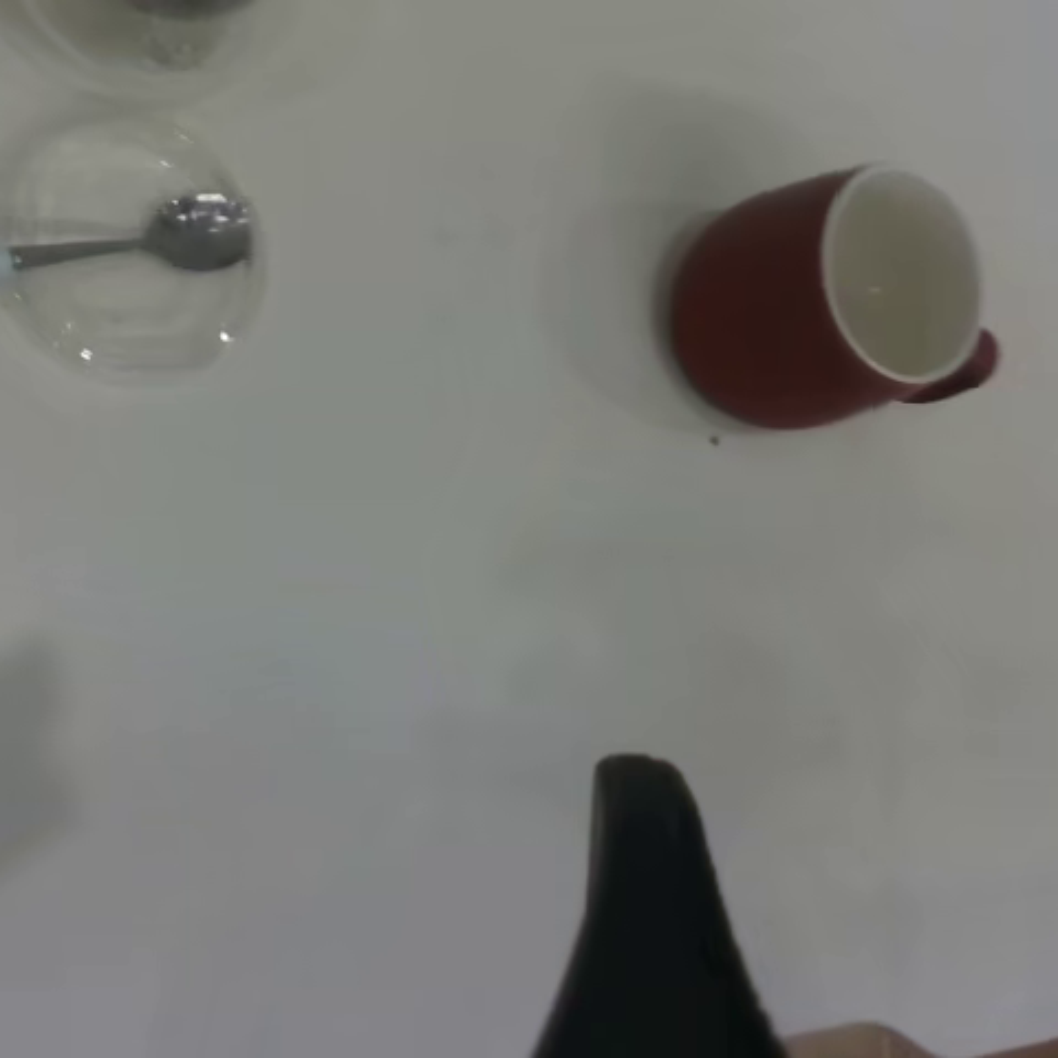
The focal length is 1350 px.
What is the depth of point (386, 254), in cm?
48.4
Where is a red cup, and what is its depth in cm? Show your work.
Position in the image: (790, 309)
Edges: (794, 183), (849, 417)
Span in the image = sqrt((849 - 794)^2 + (417 - 183)^2) = 240 px
Real span: about 8.9 cm
Depth = focal length * real span / span in the image = 1350 * 8.9 / 240 = 50.1 cm
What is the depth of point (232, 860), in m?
0.441
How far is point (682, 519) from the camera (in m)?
0.534
